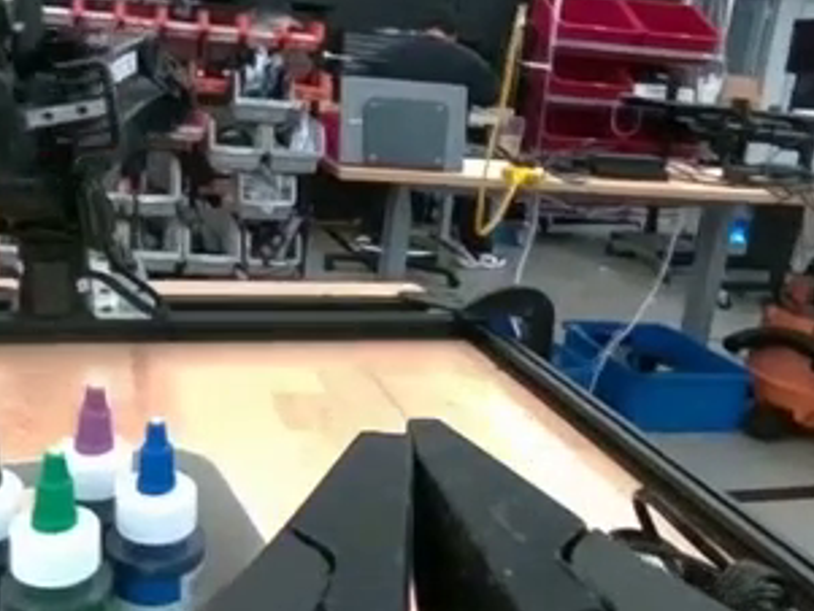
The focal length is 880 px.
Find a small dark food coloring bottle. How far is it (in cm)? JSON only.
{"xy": [55, 590], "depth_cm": 26.7}
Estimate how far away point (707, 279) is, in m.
3.029
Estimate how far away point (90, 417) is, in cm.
31.4
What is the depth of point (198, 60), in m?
2.210
